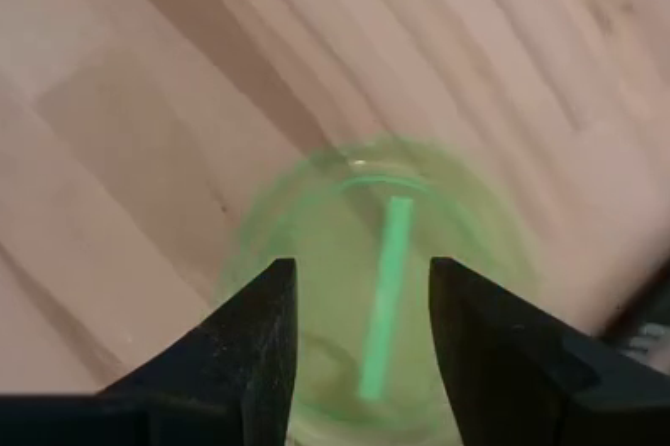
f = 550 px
- Teleop question: on the wrist feed, do I drive up or down to aim at the bright green plate located at 373,299? Answer in JSON.
- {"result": "down"}
- how far ahead along the gripper direction is the bright green plate located at 373,299
Measure in mm. Answer in JSON.
- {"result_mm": 133}
- How far to the left or right of where the gripper is pointing is the bright green plate located at 373,299? Measure in mm. Answer in JSON. Count right as positive.
- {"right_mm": 16}
